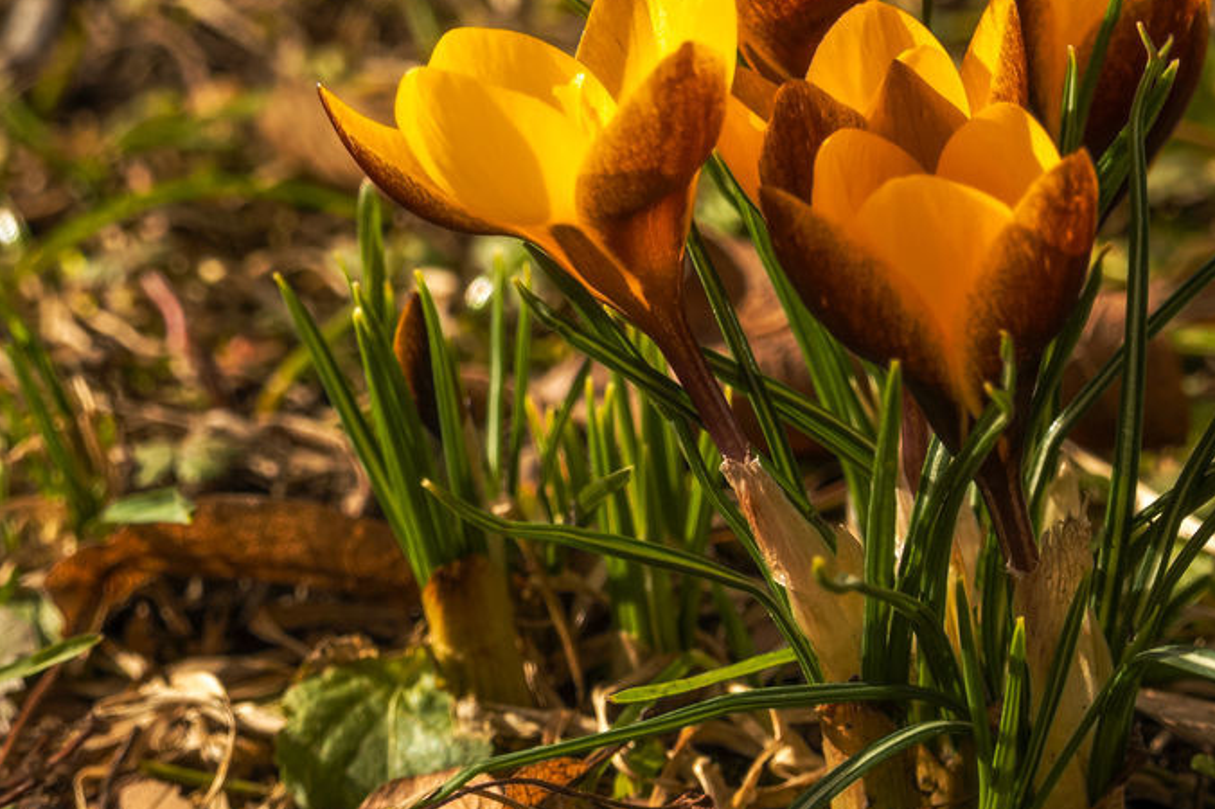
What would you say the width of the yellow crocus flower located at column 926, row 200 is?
0.034 m.

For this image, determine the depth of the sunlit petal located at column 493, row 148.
0.223 m.

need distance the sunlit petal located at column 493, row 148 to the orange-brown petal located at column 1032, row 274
0.045 m.

